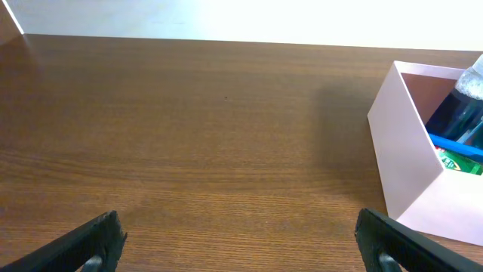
In which direction and by how much should the end effector translate sideways to align with the green pack?
Answer:
From here, 0.245 metres to the right.
Quick one: depth of the green pack?
Answer:
0.277 metres or so.
